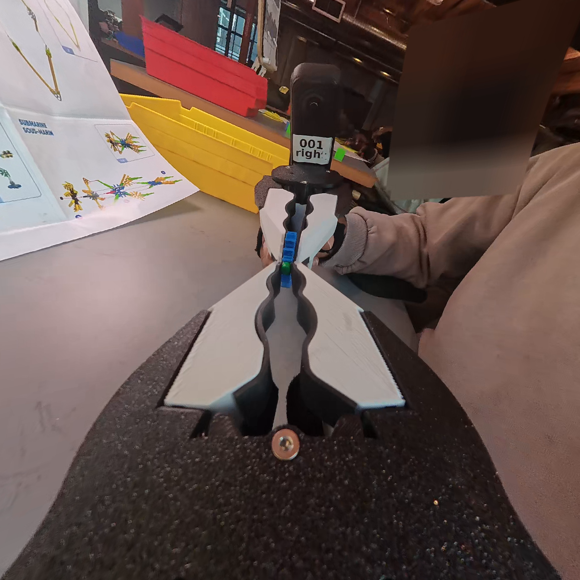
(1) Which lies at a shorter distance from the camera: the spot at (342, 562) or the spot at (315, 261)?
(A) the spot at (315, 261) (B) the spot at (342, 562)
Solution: B
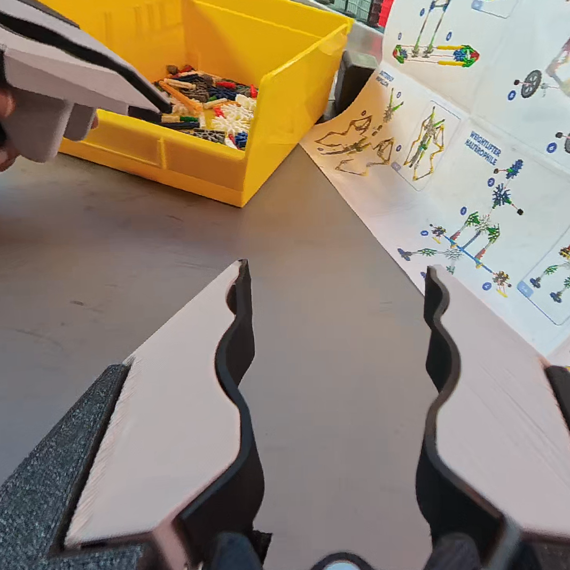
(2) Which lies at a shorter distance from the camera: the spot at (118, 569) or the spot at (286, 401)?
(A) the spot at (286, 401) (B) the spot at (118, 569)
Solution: B
